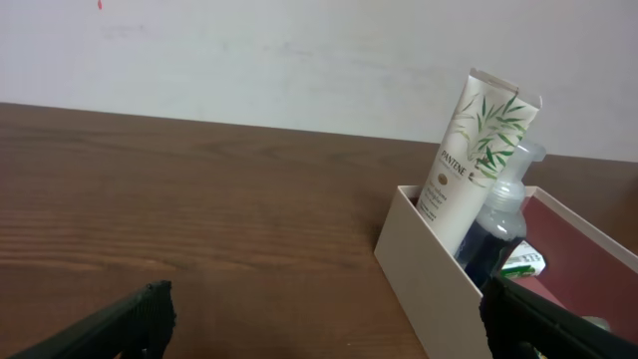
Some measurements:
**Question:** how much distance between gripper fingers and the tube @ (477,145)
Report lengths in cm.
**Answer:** 19.7 centimeters away.

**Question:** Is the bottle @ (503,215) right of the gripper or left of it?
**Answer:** Hmm, right.

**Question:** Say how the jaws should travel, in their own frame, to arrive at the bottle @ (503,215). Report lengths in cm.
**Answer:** Shift 15.8 centimeters to the right, 7.8 centimeters down and 16.6 centimeters forward.

